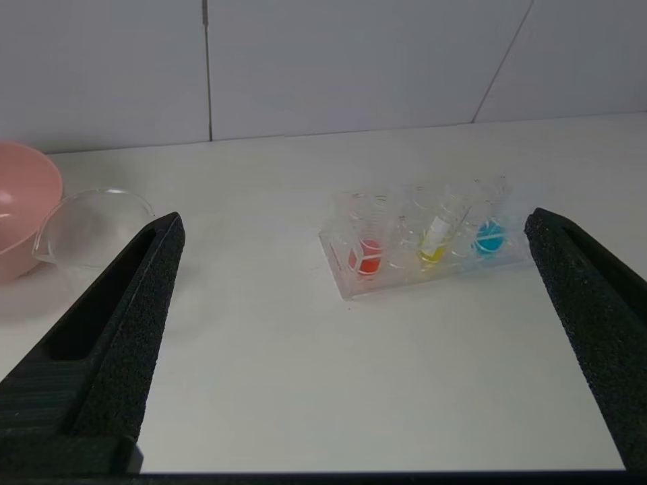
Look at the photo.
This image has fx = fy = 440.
Give me the depth of the yellow tube near [433, 242]. In centimetres, please. A rough figure will do. Answer in a sentence. Answer: Measured from the camera, the yellow tube near [433, 242] is 44 cm away.
What's the camera's distance to pixel [351, 137] (centimetres)? A rough figure will do. Answer in a sentence. Answer: The estimated depth of pixel [351, 137] from the camera is 60 cm.
How much is the distance from the yellow tube near [433, 242] to the blue tube near [490, 235] (centimetres)? A rough figure will do. Answer in a sentence. Answer: The yellow tube near [433, 242] and the blue tube near [490, 235] are 10 cm apart.
What distance is the blue tube near [490, 235] from the camera at (centimetres)? A rough figure will do. Answer in a sentence. Answer: From where the picture was taken, the blue tube near [490, 235] is about 49 cm away.
What depth does the camera see pixel [441, 294] at (centimetres)? A rough figure will do. Tell me briefly. Answer: The z-distance from the camera to pixel [441, 294] is 47 cm.
checking depth order, pixel [546, 387] or pixel [353, 444] nearer the camera? Answer in a sentence. Answer: In this photo, of pixel [546, 387] and pixel [353, 444], the one closer to the camera is pixel [353, 444].
How far away does pixel [230, 19] sit from the point where this was shot (centimetres)? A rough figure will do. Tell me briefly. Answer: Pixel [230, 19] has a depth from the camera of 44 cm.
